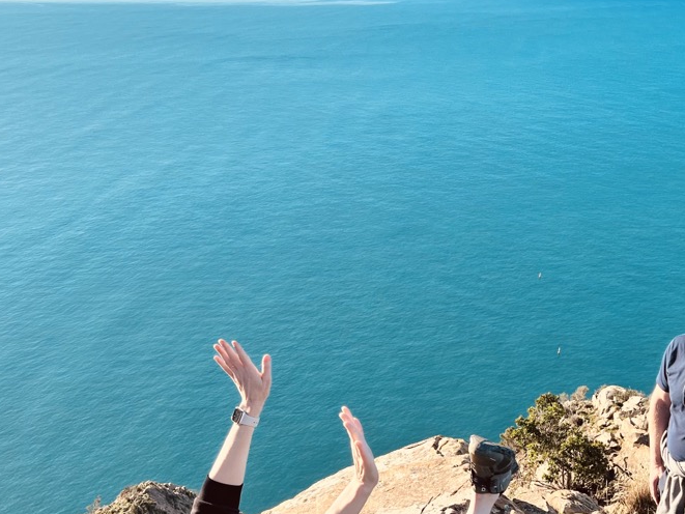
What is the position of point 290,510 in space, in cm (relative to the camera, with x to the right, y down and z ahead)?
(-79, 384, 1226)

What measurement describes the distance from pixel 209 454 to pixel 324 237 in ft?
105

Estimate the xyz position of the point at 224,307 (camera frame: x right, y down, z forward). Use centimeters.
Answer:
(-949, 409, 6606)

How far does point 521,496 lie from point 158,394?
4931 cm

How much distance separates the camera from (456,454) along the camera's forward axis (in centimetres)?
1219

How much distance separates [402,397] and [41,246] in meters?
41.2

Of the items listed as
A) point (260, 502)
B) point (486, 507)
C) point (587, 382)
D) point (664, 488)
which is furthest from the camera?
point (587, 382)

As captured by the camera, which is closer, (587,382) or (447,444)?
(447,444)

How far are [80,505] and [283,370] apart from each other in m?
17.0

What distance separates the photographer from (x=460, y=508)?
23.8 ft

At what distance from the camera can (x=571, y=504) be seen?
9.47 m

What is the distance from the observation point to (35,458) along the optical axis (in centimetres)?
4950

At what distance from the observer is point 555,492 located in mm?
10050

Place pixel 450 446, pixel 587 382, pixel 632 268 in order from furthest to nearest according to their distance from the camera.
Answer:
pixel 632 268 > pixel 587 382 > pixel 450 446

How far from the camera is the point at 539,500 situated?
8833 millimetres

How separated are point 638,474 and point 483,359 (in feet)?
145

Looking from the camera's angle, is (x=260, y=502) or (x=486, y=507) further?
(x=260, y=502)

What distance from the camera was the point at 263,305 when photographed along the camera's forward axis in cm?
6643

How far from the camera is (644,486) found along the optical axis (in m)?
12.1

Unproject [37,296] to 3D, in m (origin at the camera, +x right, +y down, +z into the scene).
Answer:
(-25.72, 3.42, 69.32)

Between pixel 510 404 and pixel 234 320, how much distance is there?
74.4 ft

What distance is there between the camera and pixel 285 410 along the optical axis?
52.8 metres
